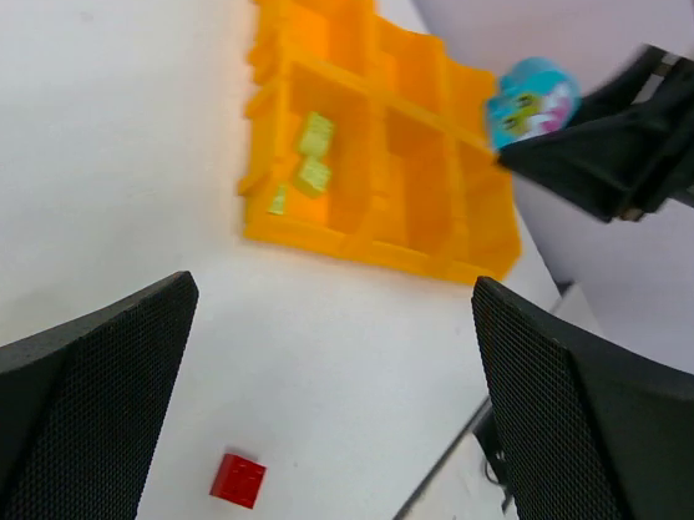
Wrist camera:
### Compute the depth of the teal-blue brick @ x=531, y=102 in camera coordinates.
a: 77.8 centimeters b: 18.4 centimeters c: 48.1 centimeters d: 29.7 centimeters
d

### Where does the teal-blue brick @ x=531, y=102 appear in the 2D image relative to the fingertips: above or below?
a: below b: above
b

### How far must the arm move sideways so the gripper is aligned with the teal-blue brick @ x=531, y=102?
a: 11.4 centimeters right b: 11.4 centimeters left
a

